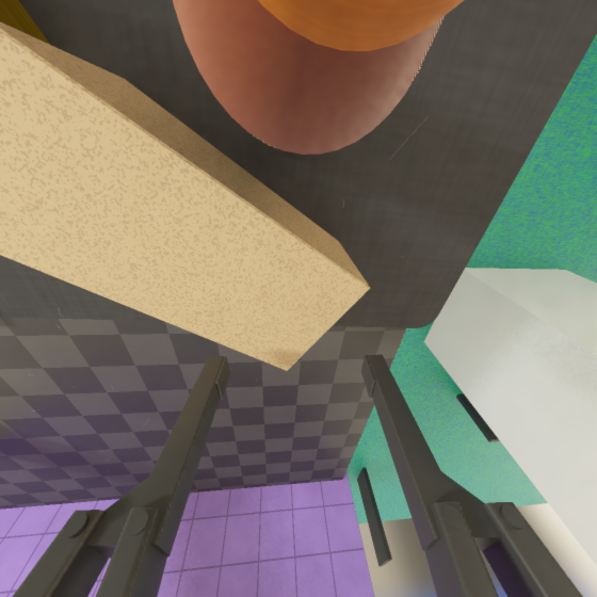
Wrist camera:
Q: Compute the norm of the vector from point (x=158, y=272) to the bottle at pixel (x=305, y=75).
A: 3.7 inches
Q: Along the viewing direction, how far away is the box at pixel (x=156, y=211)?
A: 3.3 inches
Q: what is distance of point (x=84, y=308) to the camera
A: 7.2 inches
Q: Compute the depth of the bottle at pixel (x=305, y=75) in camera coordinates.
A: 1.1 inches
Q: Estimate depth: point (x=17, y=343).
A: 7.7 inches
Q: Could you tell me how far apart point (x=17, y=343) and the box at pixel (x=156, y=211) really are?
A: 9.2 inches
